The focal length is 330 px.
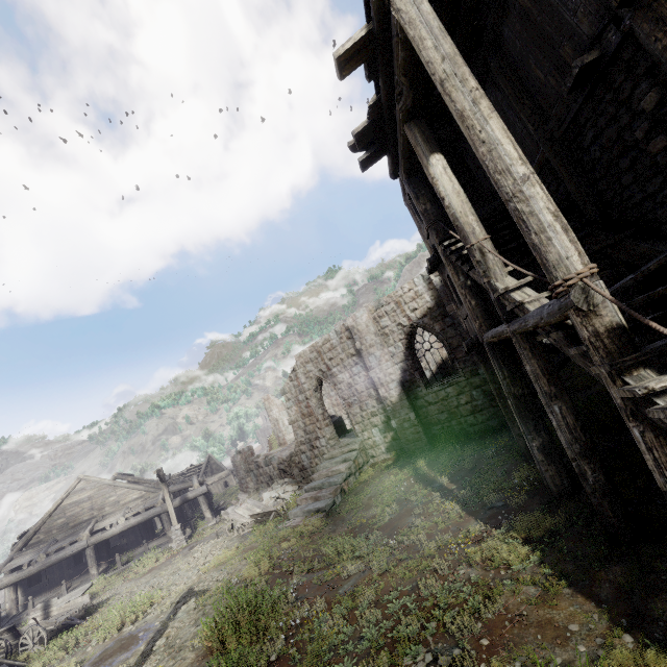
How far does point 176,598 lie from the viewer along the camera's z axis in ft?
38.0

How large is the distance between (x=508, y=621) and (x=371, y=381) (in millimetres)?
12853

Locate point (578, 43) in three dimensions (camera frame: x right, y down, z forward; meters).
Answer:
(3.64, -4.31, 4.95)

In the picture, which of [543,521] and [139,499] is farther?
[139,499]

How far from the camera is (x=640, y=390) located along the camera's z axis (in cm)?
315

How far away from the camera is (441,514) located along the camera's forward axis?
32.5 ft

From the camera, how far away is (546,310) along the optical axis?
4402 millimetres

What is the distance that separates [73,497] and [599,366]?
30.1 metres

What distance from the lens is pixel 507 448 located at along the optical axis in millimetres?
11875

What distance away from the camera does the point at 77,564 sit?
22.9m

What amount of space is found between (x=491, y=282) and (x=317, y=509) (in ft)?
40.8

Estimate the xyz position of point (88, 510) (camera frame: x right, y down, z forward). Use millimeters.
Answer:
(-16754, 12059, 22766)

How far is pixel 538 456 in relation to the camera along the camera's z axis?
7805 millimetres

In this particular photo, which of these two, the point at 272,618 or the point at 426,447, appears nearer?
the point at 272,618

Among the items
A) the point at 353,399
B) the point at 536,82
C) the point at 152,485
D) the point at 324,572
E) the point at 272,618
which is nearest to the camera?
the point at 536,82

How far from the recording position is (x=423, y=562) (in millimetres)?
6988

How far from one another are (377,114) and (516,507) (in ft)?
32.3

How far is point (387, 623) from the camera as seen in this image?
5727 mm

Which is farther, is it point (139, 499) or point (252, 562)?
point (139, 499)

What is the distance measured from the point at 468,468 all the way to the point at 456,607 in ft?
23.3

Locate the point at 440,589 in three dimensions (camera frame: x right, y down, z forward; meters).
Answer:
(1.93, 4.62, 6.03)

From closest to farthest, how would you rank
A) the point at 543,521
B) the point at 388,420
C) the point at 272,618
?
the point at 543,521 < the point at 272,618 < the point at 388,420

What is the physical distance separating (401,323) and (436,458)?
624cm
